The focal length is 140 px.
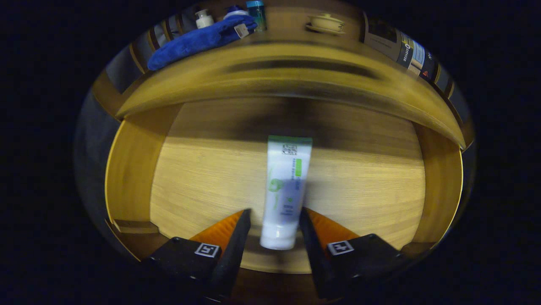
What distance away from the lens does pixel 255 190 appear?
6.19 inches

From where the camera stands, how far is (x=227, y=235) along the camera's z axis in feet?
0.28

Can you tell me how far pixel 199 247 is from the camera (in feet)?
0.18

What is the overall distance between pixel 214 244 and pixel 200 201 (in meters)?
0.10

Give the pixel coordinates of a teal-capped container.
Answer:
(257, 13)

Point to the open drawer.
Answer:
[198,178]

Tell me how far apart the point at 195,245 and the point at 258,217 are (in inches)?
3.87

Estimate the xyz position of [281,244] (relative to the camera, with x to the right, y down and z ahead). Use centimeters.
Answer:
(0.8, 10.2, 11.6)

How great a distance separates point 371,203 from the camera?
5.48 inches

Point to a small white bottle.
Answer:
(204, 18)

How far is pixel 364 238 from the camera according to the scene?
0.199ft

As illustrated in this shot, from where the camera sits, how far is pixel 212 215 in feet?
0.49

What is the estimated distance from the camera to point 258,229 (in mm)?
144

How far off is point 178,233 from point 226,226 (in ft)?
0.44

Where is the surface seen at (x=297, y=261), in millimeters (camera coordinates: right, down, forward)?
(30, 152, 128)

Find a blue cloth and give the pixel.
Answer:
[198,40]

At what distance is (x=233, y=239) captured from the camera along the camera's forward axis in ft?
0.26

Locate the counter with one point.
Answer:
[287, 68]

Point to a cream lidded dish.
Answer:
[326,23]
